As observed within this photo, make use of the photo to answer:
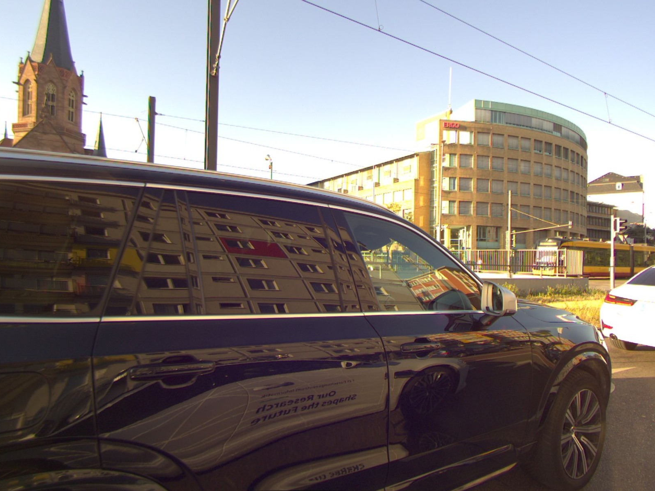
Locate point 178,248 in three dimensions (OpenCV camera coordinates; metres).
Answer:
(-0.54, 0.01, 1.43)

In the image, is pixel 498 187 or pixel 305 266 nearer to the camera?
pixel 305 266

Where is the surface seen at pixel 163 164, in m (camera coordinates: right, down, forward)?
(-0.64, -0.30, 1.53)

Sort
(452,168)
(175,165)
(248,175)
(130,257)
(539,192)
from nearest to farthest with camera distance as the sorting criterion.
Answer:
(130,257) → (175,165) → (248,175) → (452,168) → (539,192)

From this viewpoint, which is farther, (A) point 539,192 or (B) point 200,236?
(A) point 539,192

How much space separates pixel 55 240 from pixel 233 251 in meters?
0.58

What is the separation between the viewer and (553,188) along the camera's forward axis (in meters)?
71.5

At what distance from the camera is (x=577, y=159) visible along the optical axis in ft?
261

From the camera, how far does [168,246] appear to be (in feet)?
4.40

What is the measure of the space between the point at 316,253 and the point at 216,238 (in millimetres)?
509

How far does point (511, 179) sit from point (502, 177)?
2.05 metres

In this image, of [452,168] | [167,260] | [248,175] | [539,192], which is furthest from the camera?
[539,192]

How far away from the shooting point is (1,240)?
1.11 m

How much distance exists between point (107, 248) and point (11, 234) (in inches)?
10.1

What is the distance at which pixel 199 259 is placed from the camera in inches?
56.2

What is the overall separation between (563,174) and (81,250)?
278 ft

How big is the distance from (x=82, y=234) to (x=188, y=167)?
473 millimetres

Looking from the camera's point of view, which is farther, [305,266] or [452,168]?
[452,168]

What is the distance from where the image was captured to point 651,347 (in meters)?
6.62

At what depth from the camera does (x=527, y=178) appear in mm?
67595

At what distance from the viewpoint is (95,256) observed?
1224 mm

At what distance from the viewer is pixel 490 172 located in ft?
213

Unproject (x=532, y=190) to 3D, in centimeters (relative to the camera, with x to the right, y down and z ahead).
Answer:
(3366, -861, 6851)
